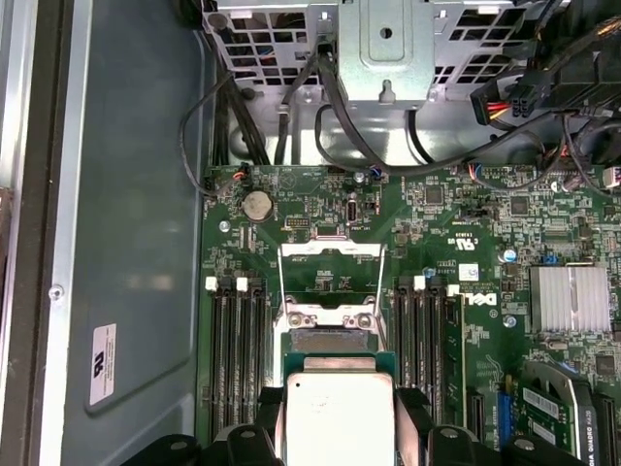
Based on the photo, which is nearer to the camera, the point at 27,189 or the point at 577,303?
the point at 27,189

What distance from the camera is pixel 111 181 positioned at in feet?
0.507

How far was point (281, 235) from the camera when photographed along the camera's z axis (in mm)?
269

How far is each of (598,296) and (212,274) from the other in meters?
0.254

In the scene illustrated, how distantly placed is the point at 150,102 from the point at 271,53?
9.1 cm

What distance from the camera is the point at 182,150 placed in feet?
0.776

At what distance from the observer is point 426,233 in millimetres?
265

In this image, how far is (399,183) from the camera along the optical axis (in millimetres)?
269

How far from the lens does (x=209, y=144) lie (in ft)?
0.937

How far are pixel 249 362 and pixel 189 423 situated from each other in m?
0.057

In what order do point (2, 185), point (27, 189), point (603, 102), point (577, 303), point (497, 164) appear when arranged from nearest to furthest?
point (27, 189) → point (603, 102) → point (577, 303) → point (497, 164) → point (2, 185)

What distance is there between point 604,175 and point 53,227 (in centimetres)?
31.9

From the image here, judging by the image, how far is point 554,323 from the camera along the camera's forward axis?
244 mm

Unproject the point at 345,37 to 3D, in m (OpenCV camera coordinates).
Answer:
(0.018, -0.102, 0.194)

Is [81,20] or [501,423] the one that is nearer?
[81,20]

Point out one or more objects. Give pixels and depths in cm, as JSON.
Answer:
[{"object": "cpu cover", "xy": [330, 248], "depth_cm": 26.7}, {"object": "heatsink", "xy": [569, 297], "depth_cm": 24.6}]

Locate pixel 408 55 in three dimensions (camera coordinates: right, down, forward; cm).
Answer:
(4.9, -9.2, 19.2)

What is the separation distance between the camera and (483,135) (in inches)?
11.12
